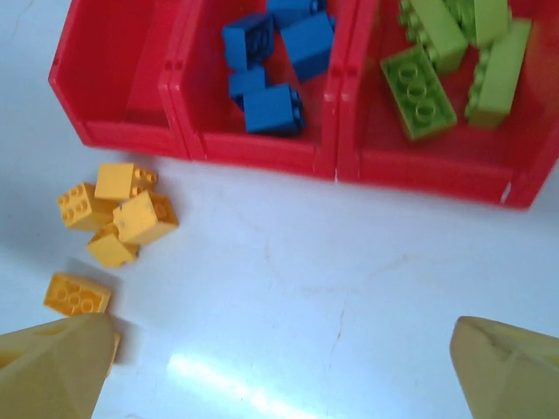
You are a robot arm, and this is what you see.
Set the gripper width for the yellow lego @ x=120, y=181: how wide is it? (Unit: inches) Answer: Approximately 1.3 in.
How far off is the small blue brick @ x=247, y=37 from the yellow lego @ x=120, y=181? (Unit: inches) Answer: roughly 6.4 in
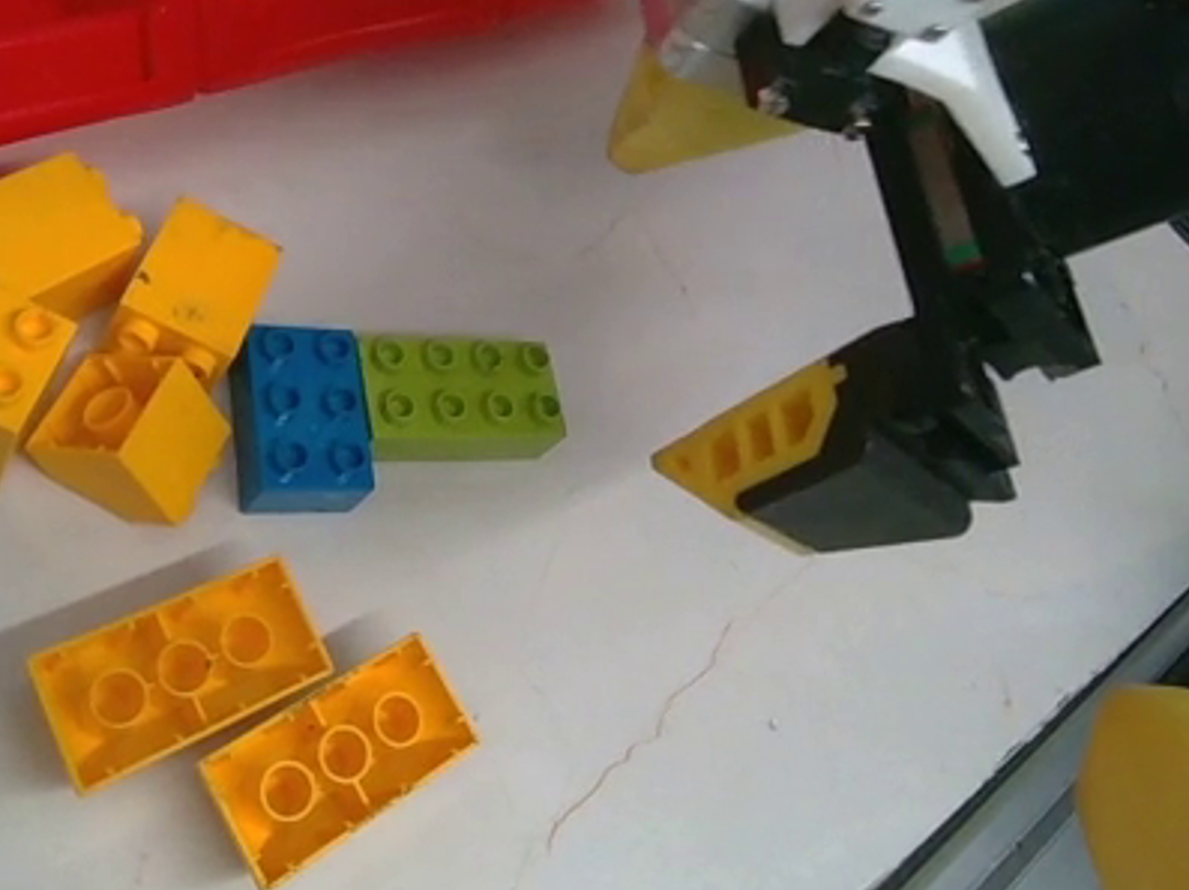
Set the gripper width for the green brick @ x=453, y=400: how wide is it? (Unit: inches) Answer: Approximately 1.4 in.
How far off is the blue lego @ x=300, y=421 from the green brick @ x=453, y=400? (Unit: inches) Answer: roughly 1.9 in
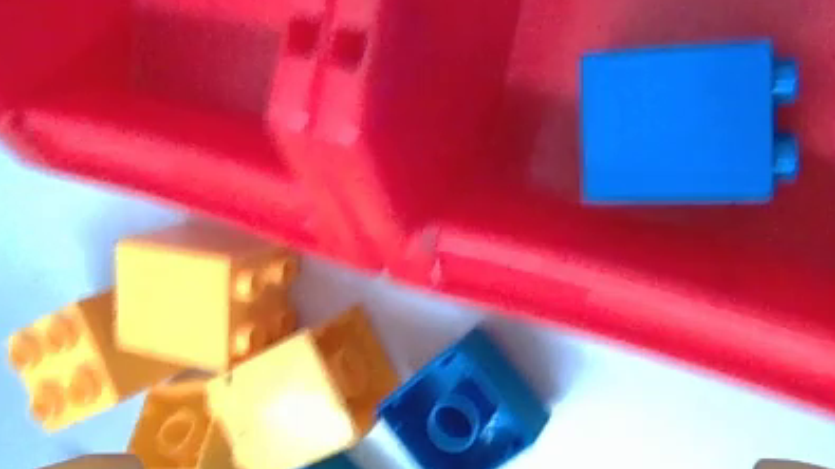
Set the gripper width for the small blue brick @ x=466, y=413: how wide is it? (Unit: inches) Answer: Approximately 1.4 in.
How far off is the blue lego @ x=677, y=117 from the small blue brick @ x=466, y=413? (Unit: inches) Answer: roughly 3.6 in
